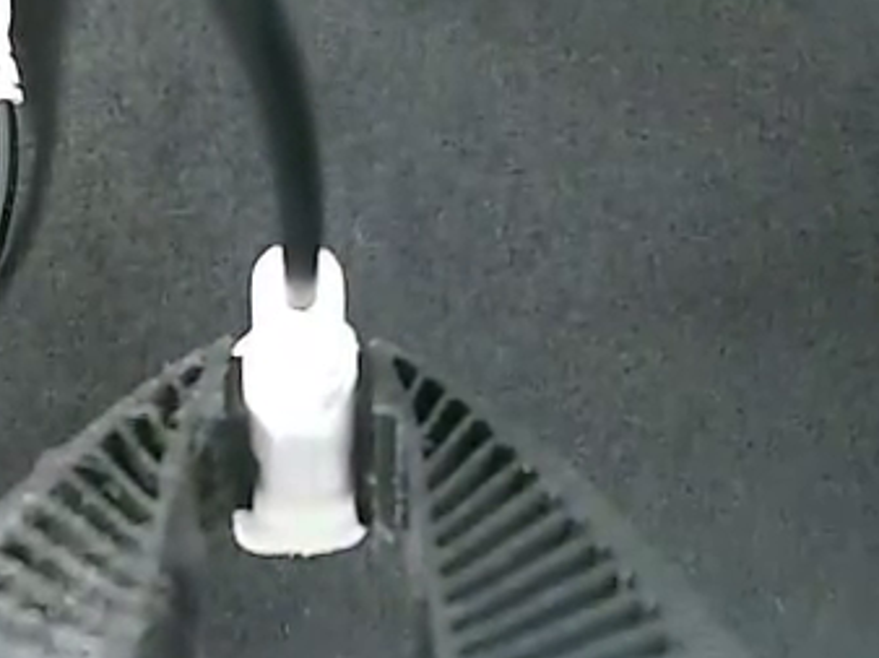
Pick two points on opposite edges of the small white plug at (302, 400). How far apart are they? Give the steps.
True size ≈ 1.2 cm
Opposite edges: (245, 400), (354, 400)
Size in pixels = 354 − 245 = 109 px
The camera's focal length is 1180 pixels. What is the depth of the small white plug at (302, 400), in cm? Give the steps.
Distance = focal length × true size / size in pixels = 1180 × 1.2 / 109 = 13.0 cm
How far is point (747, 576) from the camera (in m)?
0.220
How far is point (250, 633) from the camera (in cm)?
23.2
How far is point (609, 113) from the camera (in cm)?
24.7
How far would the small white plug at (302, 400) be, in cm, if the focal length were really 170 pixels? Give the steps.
Distance = focal length × true size / size in pixels = 170 × 1.2 / 109 = 1.9 cm
